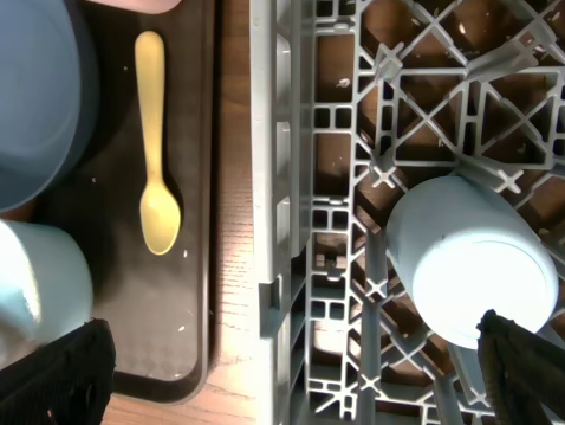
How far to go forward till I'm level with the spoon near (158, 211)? 19.3cm.
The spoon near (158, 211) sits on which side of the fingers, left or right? Left.
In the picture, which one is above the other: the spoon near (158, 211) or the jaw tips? The spoon near (158, 211).
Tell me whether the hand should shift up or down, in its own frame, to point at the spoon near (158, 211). Down.
